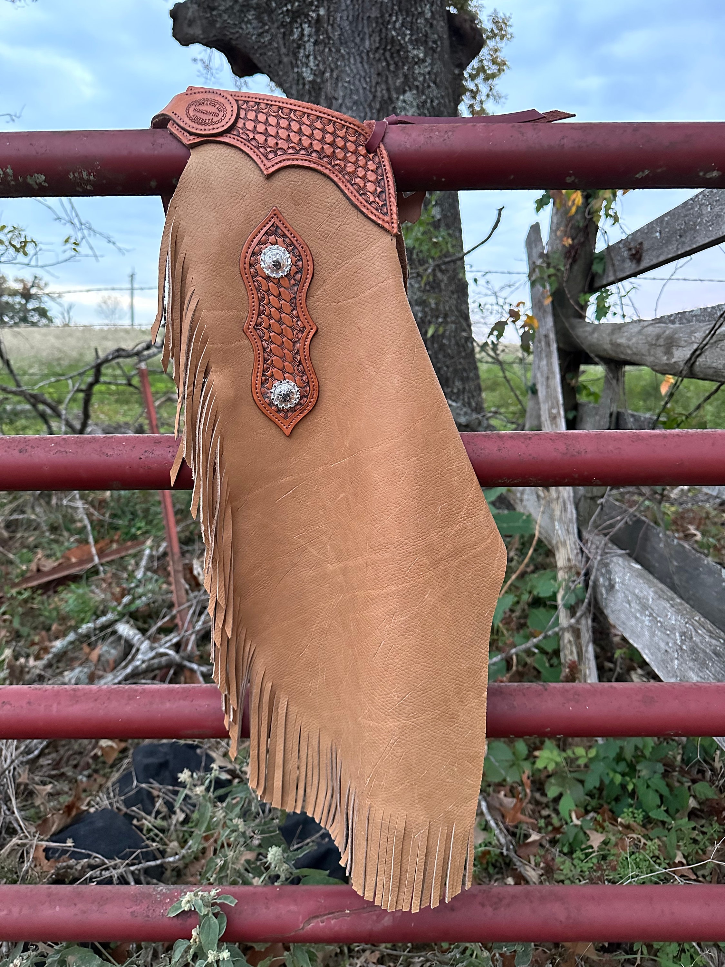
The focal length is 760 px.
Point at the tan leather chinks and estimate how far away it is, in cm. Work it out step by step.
Position in the image: (331, 489)
Endpoints: (249, 95), (412, 907)
Size in pixels = sqrt((412 - 249)^2 + (907 - 95)^2) = 828 px
Actual size: about 79.3 cm
Depth = focal length * actual size / size in pixels = 760 * 79.3 / 828 = 72.8 cm
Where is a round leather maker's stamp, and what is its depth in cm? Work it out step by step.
Position in the image: (207, 112)
Endpoints: (176, 113), (238, 111)
Size in pixels = sqrt((238 - 176)^2 + (113 - 111)^2) = 62 px
Actual size: about 5.7 cm
Depth = focal length * actual size / size in pixels = 760 * 5.7 / 62 = 69.9 cm
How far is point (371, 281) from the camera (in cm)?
71.6
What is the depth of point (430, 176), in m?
0.716
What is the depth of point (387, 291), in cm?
70.9
